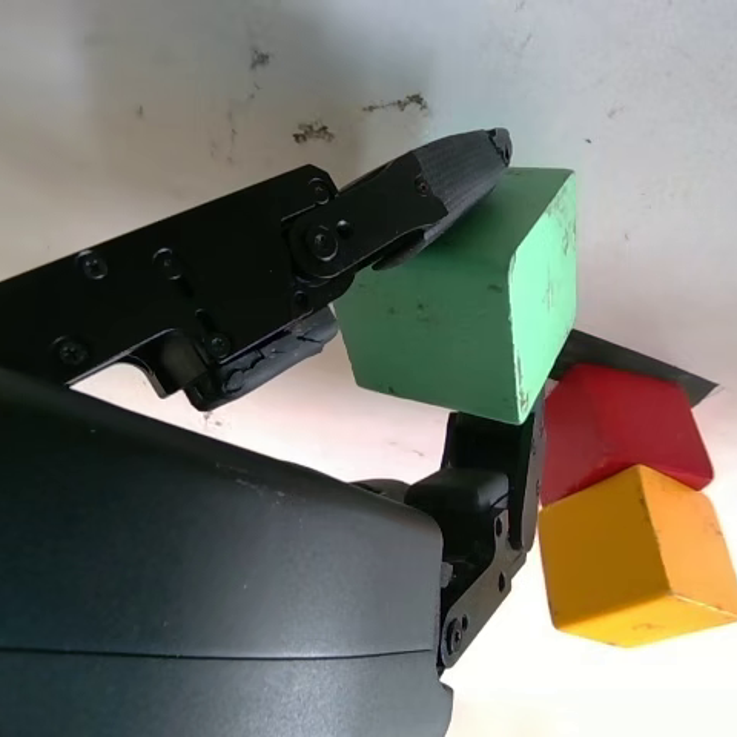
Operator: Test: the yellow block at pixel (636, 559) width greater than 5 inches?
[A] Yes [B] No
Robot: B
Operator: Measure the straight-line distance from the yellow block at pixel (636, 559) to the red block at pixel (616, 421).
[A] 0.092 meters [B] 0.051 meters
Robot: B
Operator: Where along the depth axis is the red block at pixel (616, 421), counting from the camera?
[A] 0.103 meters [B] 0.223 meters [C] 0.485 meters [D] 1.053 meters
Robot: B
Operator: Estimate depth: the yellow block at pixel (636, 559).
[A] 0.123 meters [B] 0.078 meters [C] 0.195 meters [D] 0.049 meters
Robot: C
